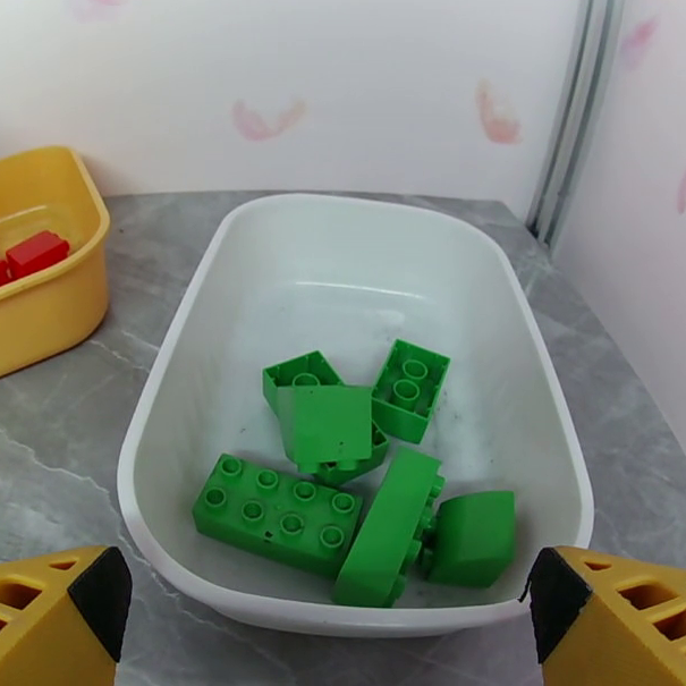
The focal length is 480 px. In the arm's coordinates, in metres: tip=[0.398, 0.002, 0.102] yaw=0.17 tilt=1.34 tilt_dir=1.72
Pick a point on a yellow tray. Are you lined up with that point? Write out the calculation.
Yellow tray: at (32, 318)
Where the gripper would land if lowered straight down: (322, 621)
Offset right in the image ≈ -0.156 m
Offset up in the image ≈ 0.141 m
Image right, in the arm's axes = (cos(yaw), sin(yaw)) = (cos(0.17), sin(0.17)) = (0.986, 0.169)
Image up, in the arm's axes = (-sin(yaw), cos(yaw)) = (-0.169, 0.986)
Move = offset right × image right + offset up × image up = -0.156 × (0.986, 0.169) + 0.141 × (-0.169, 0.986) = (-0.178, 0.113) m
New position = tip + move = (0.398, 0.002) + (-0.178, 0.113) = (0.220, 0.115) m
Length of the move = √((-0.178)² + 0.113²) = 0.211 m
Lined up (within 0.02 m)? 0.211 ≥ 0.02, so no
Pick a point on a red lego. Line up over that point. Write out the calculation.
Red lego: at (44, 248)
Where the gripper would land if lowered straight down: (322, 621)
Offset right in the image ≈ -0.190 m
Offset up in the image ≈ 0.218 m
Image right, in the arm's axes = (cos(yaw), sin(yaw)) = (cos(0.17), sin(0.17)) = (0.986, 0.169)
Image up, in the arm's axes = (-sin(yaw), cos(yaw)) = (-0.169, 0.986)
Move = offset right × image right + offset up × image up = -0.190 × (0.986, 0.169) + 0.218 × (-0.169, 0.986) = (-0.224, 0.183) m
New position = tip + move = (0.398, 0.002) + (-0.224, 0.183) = (0.174, 0.185) m
Length of the move = √((-0.224)² + 0.183²) = 0.289 m
Already lined up (within 0.02 m)? 0.289 ≥ 0.02, so no
